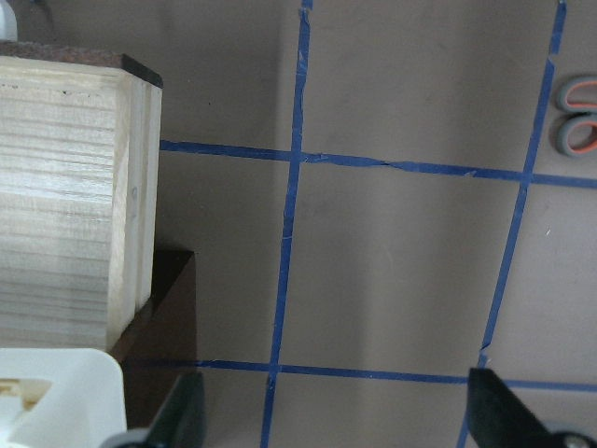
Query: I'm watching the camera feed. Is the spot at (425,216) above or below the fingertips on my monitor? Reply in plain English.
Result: The spot at (425,216) appears above the fingertips in the frame.
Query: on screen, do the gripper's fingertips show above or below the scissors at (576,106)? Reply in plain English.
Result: The gripper's fingertips appear below the scissors at (576,106) in the picture.
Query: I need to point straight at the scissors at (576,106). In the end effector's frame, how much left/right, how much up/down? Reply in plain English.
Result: Move the gripper 10.0 in to the right and 5.6 in up.
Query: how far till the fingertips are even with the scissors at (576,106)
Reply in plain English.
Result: I'd say 10.9 in.
